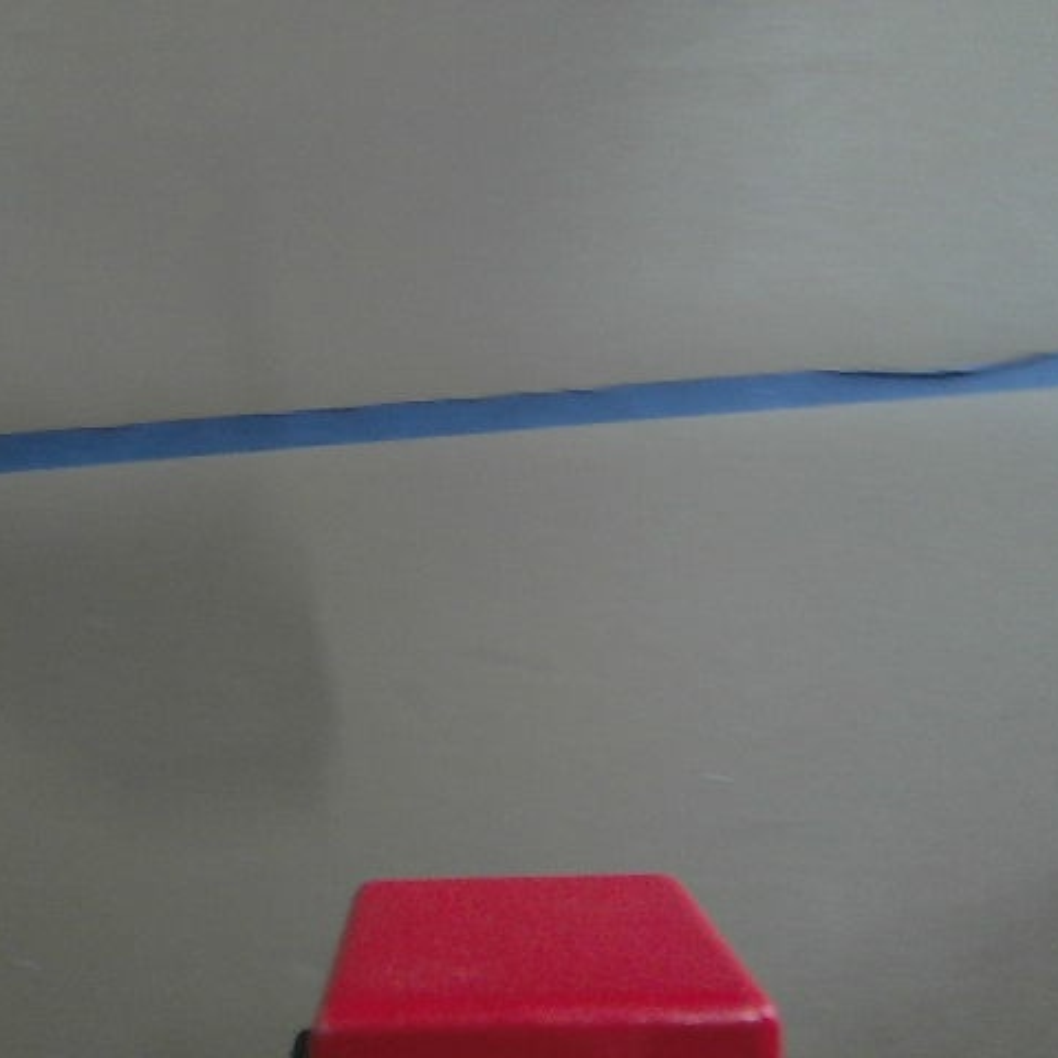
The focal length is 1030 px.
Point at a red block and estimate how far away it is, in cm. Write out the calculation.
Location: (607, 964)
Edges: (336, 966), (741, 966)
Size in the image = 741 - 336 = 405 px
True size ≈ 4.8 cm
Depth = focal length × true size / size in the image = 1030 × 4.8 / 405 = 12.2 cm
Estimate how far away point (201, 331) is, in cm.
26.5
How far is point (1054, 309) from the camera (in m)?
0.28
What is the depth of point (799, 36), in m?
0.28
